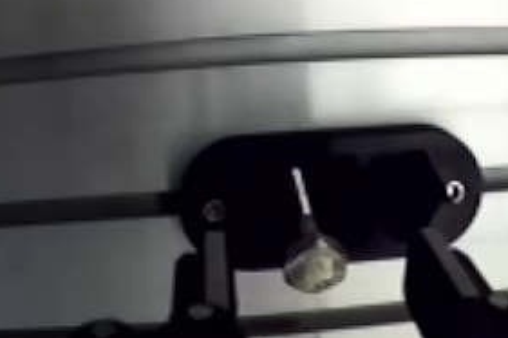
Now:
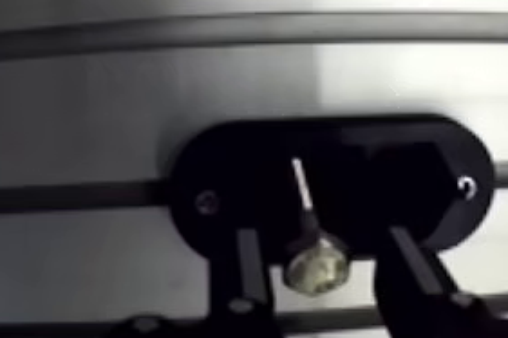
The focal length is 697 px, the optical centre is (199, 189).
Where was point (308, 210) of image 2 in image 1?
[307, 215]
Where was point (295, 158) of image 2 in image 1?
[295, 168]
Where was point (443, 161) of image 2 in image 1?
[432, 167]
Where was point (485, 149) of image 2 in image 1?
[472, 155]
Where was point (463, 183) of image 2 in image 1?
[452, 187]
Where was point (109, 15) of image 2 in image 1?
[113, 40]
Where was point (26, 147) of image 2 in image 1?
[39, 164]
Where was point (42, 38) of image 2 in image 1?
[51, 62]
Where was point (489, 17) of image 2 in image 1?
[474, 30]
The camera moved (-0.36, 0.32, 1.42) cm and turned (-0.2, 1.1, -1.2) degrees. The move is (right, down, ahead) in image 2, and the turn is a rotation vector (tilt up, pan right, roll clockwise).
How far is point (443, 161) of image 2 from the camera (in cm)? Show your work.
Same point in image 1: (432, 167)
Lens distortion: too large to triangulate
Depth by eye ≈ 20.6 cm
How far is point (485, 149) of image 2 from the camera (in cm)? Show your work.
Same point in image 1: (472, 155)
Lens distortion: too large to triangulate
Depth by eye ≈ 20.8 cm
